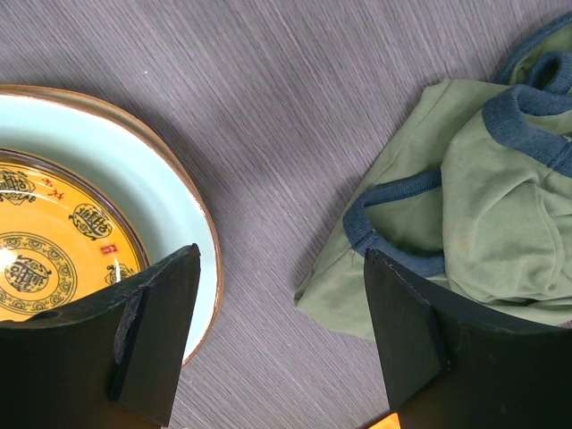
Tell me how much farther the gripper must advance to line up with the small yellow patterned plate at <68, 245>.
3 cm
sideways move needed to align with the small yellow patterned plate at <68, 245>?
left 12 cm
